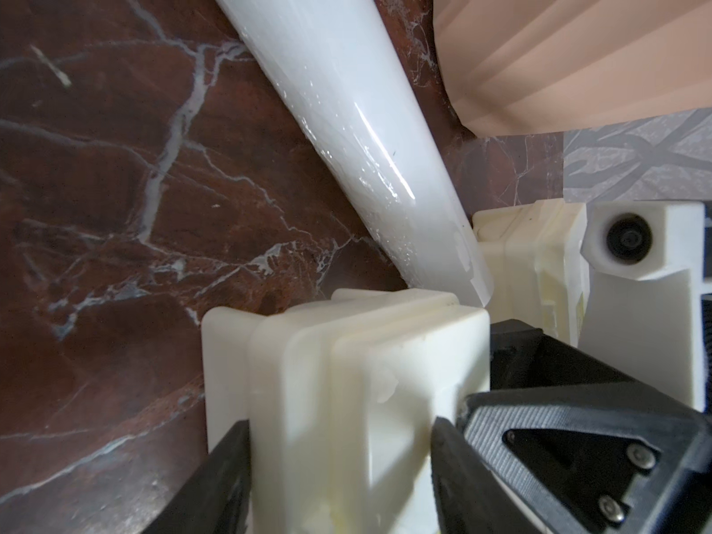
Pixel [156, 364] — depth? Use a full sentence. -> The depth of pixel [156, 364] is 11.6 cm.
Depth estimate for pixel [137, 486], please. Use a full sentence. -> The depth of pixel [137, 486] is 11.2 cm.
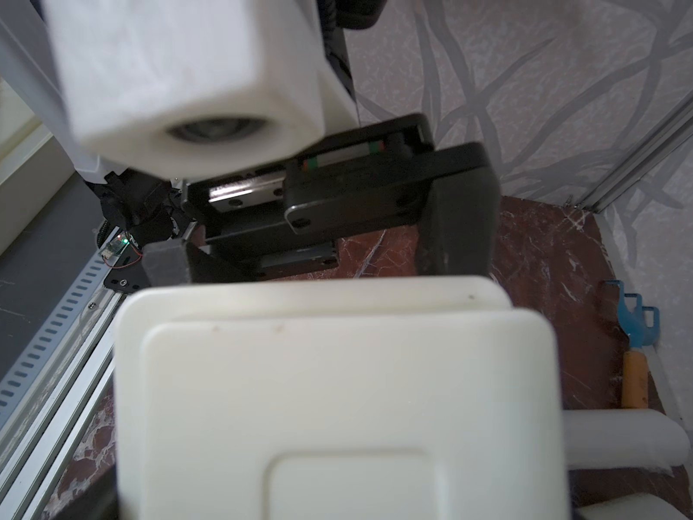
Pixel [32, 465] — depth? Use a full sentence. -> The depth of pixel [32, 465] is 29.0 cm.
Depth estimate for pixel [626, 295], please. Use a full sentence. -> The depth of pixel [626, 295] is 50.6 cm.
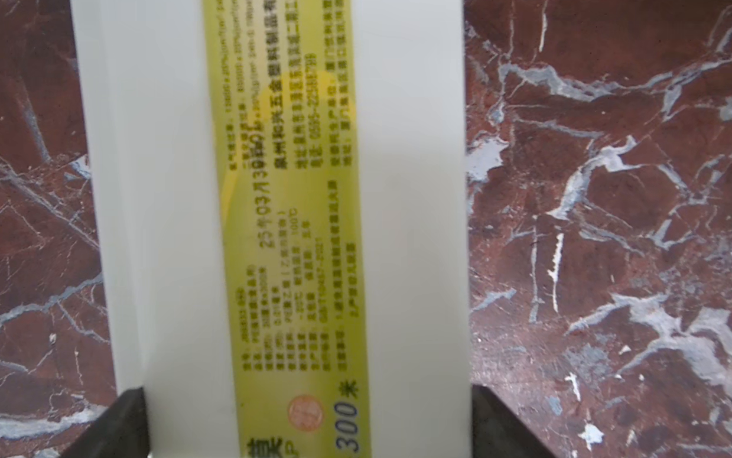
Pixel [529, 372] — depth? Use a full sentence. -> The depth of pixel [529, 372] is 19.5 cm.
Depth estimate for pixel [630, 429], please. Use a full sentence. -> The depth of pixel [630, 429] is 20.4 cm.
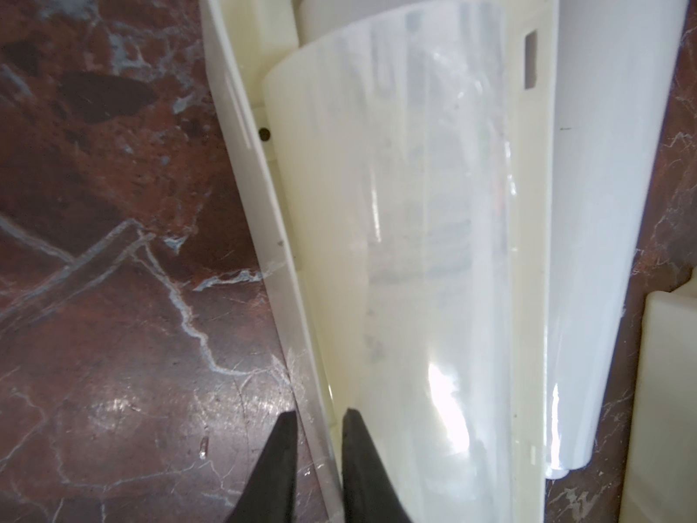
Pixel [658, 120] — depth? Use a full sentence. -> The depth of pixel [658, 120] is 14.4 cm.
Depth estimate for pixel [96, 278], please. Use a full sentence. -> The depth of pixel [96, 278] is 10.1 cm.
